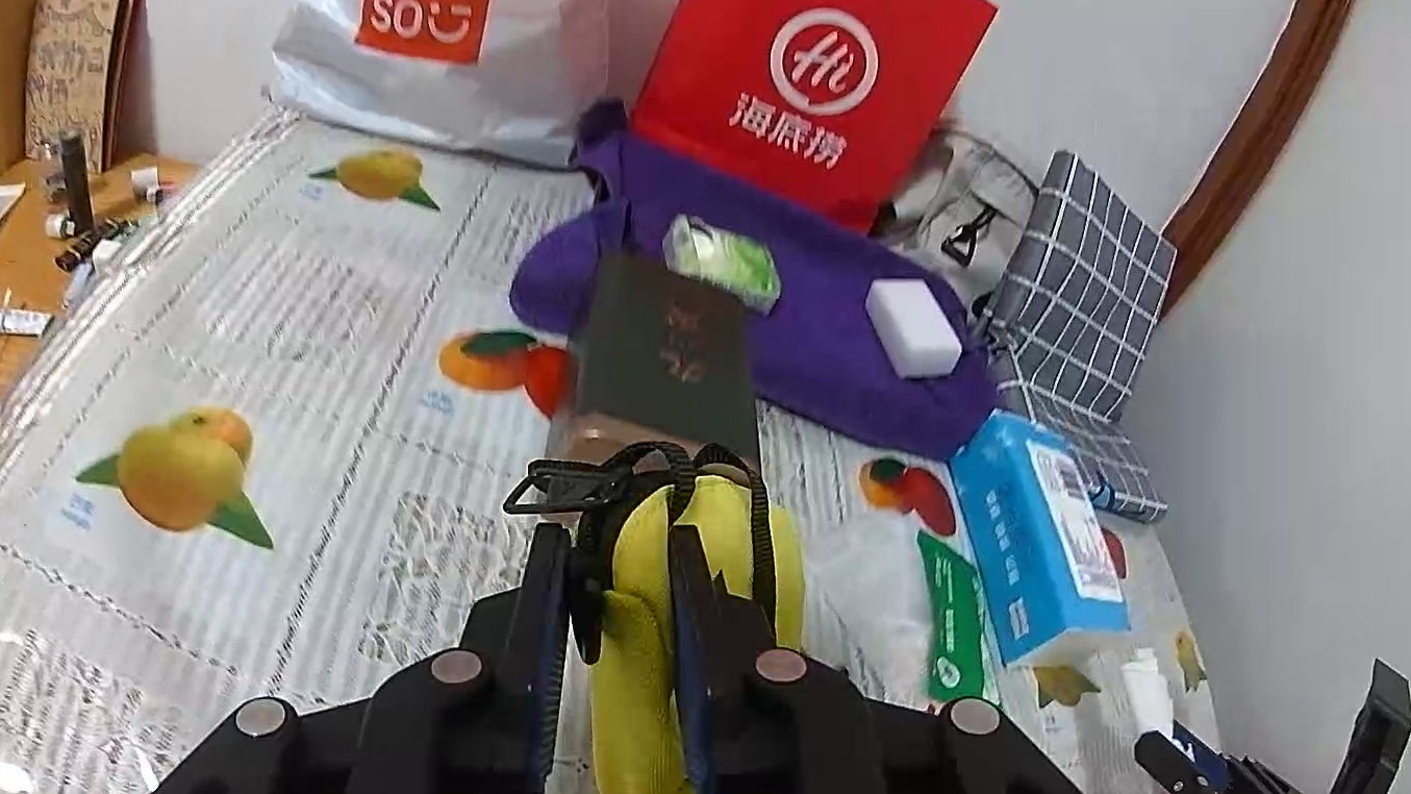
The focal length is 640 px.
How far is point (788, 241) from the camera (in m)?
0.508
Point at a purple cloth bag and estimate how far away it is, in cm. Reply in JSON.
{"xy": [841, 324], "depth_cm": 46.4}
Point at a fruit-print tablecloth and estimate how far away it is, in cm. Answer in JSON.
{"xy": [227, 389], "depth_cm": 24.8}
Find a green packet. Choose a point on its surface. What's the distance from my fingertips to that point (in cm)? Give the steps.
Where the fingertips would meet: pixel (612, 548), depth ≈ 13.1 cm
Green packet: pixel (723, 259), depth ≈ 41.1 cm
Ahead = object depth - fingertip depth = 41.1 - 13.1 = 28.0 cm
Right of the fingertips ≈ 7.2 cm
Down from the fingertips ≈ -11.4 cm
Distance = √(ahead² + right² + down²) = √(28.0² + 7.2² + (-11.4)²) = 31.1 cm
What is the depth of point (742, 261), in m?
0.419
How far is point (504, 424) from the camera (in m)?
0.295
